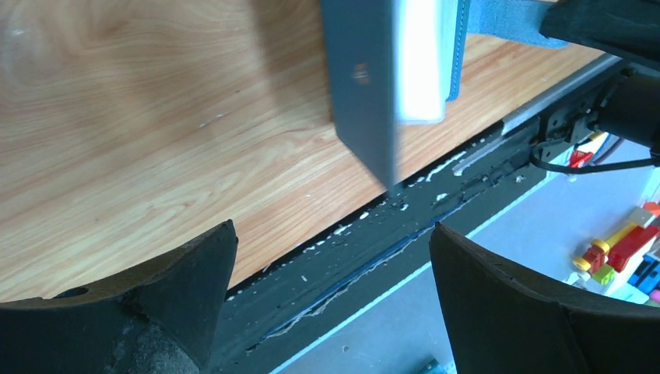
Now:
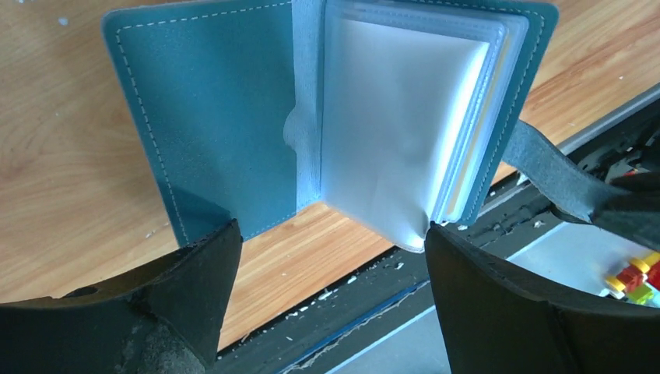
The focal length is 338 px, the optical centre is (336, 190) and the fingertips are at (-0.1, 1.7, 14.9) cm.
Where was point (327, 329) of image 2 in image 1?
[338, 273]
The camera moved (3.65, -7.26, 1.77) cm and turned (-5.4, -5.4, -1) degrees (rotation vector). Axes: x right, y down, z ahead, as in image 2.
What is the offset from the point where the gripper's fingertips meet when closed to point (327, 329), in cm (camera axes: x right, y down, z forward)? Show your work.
Match in image 1: (338, 273)
Lens distortion: small
Without the rotation = (338, 273) rotated by (5.4, 5.4, 1) degrees = (369, 240)
Parallax in y = 240 − 329 = -89 px
Pixels from centre = 240 − 190 = 50 px
Depth = (focal length × move down − pixels from centre × move ahead) / parallax = (338 × (-7.26) − 50 × 1.77) / (-89) = (-2453.88 − 88.5) / (-89) = -2542.38 / (-89) = 28.6 cm
Right of the camera = (x − centre x) × depth / focal length = (327 − 336) × 28.6 / 338 = -0.8 cm
Down from the camera = (y − centre y) × depth / focal length = (329 − 190) × 28.6 / 338 = 11.8 cm
Offset = (right, down, depth) − fingertips = (-0.8, 11.8, 28.6) − (-0.1, 1.7, 14.9) = (-0.7, 10.1, 13.7) cm
Would closing now pinch that exact spot? no
